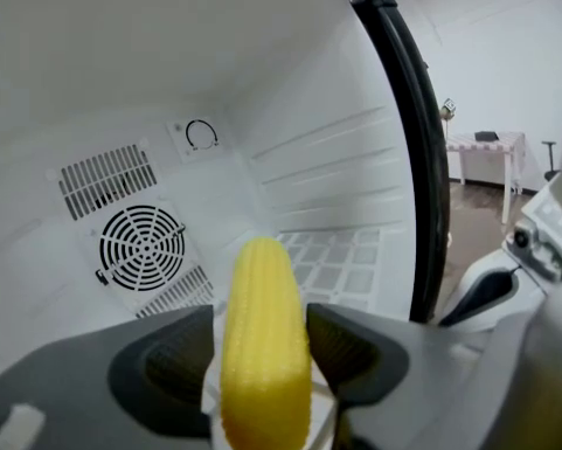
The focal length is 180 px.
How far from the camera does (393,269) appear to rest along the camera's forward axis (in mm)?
222

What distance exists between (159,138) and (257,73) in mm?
139

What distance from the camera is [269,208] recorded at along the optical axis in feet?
0.90

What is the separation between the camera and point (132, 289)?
0.13m

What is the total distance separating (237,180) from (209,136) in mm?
74

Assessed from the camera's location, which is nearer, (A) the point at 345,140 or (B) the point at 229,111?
(A) the point at 345,140

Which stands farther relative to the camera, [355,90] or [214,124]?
[214,124]

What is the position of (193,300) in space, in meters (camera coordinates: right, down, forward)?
(-0.101, 0.092, 0.184)

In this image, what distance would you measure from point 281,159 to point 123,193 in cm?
18.8

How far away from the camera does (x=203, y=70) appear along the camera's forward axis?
13.2 cm

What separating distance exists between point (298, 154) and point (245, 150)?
8.2 cm

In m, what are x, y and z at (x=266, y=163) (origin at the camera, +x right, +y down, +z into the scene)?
(-0.018, -0.087, 0.237)

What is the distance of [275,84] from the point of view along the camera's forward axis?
17.6 centimetres

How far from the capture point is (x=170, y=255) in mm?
164

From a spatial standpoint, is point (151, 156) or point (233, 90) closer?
point (151, 156)

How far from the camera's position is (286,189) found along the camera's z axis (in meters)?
0.24

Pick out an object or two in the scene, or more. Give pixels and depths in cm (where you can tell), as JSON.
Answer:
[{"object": "corn", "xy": [263, 351]}, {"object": "round fan grille", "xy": [143, 248], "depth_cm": 14.0}]

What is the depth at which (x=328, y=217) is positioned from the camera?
9.22 inches
